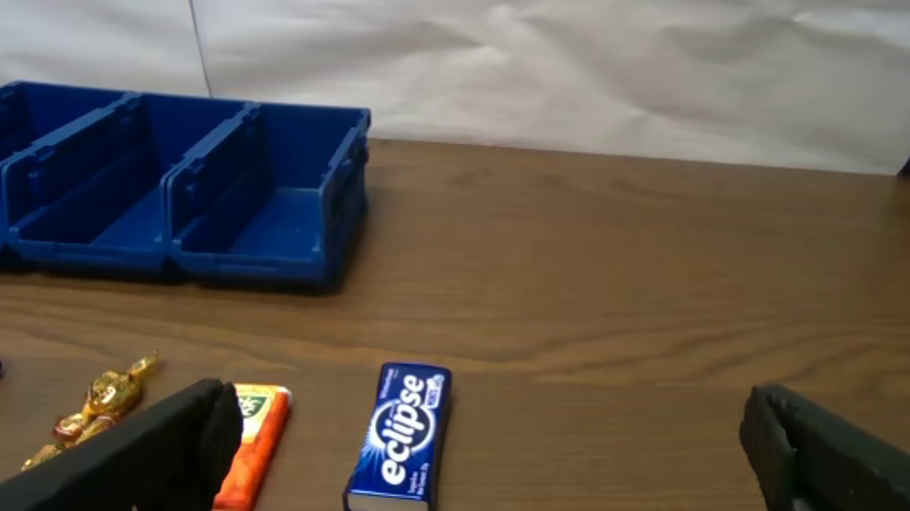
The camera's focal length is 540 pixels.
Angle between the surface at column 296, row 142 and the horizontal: 87 deg
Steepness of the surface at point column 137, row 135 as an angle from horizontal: 88 deg
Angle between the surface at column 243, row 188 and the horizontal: 88 deg
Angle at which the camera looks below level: 35 deg
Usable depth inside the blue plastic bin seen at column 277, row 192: 0.080 meters
